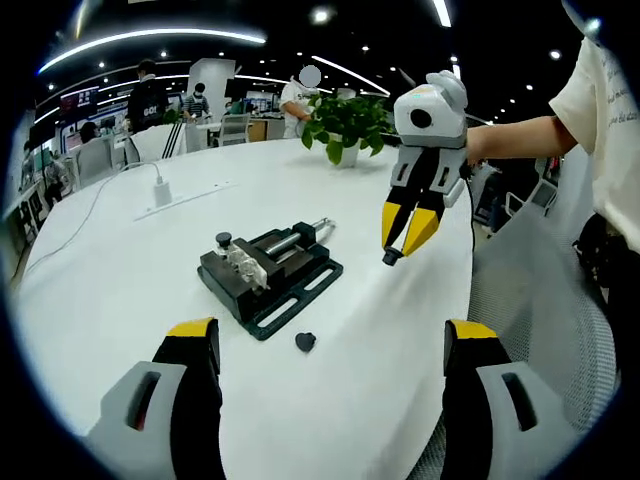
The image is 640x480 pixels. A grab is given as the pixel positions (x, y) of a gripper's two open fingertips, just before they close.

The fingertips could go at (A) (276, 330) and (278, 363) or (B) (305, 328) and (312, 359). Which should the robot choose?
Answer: B

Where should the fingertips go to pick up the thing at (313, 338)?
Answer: [[283, 341], [326, 345]]

